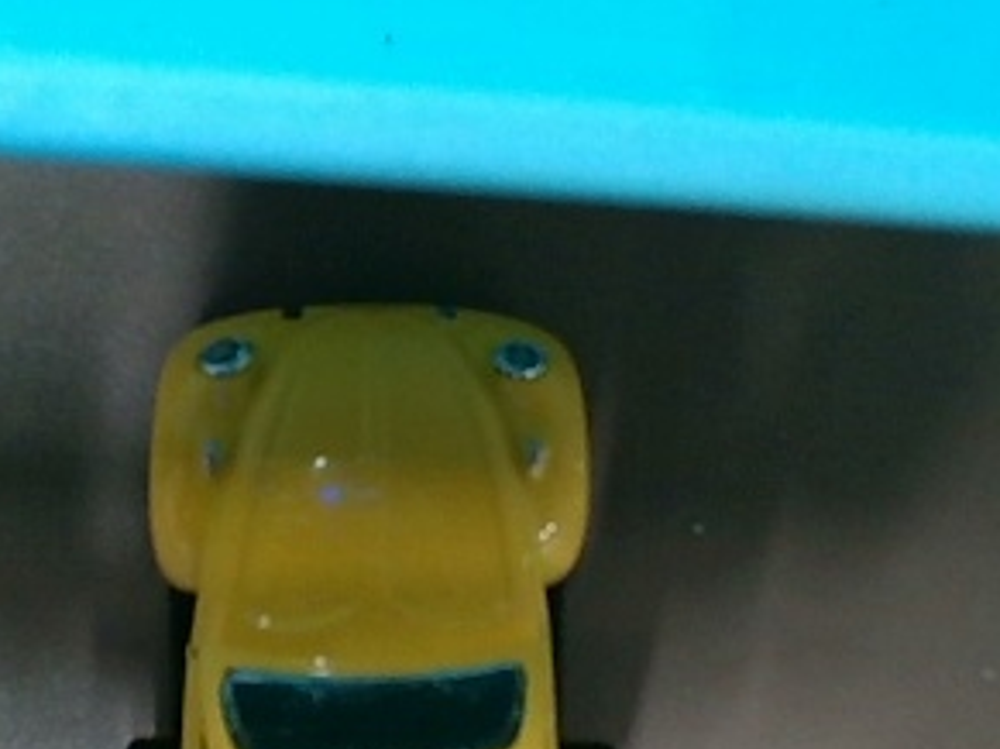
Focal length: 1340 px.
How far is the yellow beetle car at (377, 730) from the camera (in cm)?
13.4
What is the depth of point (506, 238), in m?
0.163
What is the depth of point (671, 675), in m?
0.174
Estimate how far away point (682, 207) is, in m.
0.166
